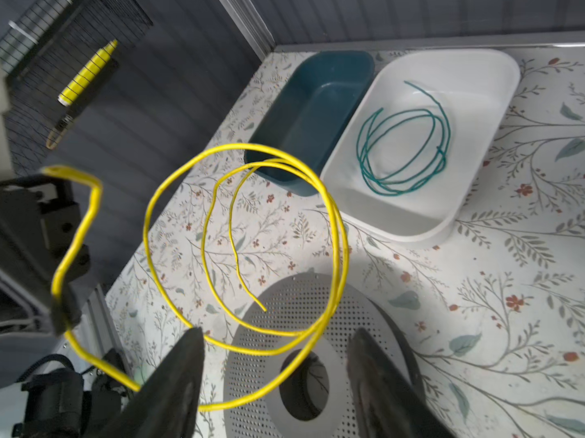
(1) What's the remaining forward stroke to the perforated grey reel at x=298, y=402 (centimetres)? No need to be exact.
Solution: roughly 9 cm
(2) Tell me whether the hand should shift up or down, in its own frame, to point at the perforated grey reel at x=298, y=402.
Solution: down
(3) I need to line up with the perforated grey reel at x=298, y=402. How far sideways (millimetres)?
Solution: right 23 mm
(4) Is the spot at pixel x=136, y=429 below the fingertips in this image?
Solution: yes
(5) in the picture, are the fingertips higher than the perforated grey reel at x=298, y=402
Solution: yes
